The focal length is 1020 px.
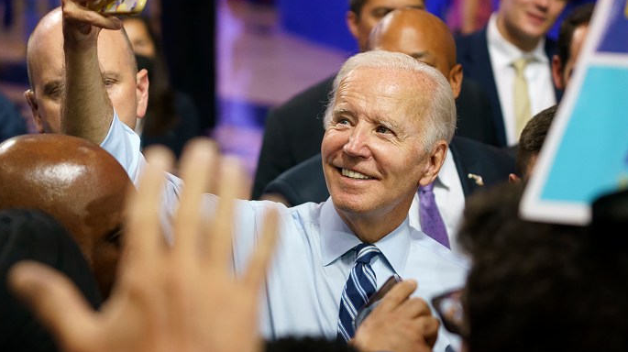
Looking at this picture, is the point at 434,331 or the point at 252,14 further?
the point at 252,14

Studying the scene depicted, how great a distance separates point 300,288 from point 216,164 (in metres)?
1.34

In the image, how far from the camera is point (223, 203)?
1.03 m

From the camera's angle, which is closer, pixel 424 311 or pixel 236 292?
pixel 236 292

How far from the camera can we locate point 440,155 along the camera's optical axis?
2796 millimetres

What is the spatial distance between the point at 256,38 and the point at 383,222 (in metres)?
10.9

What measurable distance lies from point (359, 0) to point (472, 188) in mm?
1695

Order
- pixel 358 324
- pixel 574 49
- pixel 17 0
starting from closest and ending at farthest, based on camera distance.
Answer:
pixel 358 324
pixel 574 49
pixel 17 0

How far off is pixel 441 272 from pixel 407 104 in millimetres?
458

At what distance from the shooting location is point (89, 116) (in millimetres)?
2359

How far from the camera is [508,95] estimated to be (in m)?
4.51

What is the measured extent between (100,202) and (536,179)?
3.02 ft

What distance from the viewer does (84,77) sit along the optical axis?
2319 millimetres

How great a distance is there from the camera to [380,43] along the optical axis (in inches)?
144

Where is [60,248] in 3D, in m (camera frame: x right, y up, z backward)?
(-0.36, -0.10, -1.47)

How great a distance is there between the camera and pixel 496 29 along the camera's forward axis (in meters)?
4.62

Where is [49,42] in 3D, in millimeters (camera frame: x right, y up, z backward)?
(-712, 360, -2762)

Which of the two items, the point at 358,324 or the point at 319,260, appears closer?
the point at 358,324

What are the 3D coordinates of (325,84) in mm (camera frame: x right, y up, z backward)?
(46, 352, -3935)

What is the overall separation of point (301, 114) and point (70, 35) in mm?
1614

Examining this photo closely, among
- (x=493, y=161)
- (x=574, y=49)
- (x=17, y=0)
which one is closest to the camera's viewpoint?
(x=493, y=161)

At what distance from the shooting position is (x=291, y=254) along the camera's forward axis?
255 centimetres

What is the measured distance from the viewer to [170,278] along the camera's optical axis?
993 millimetres
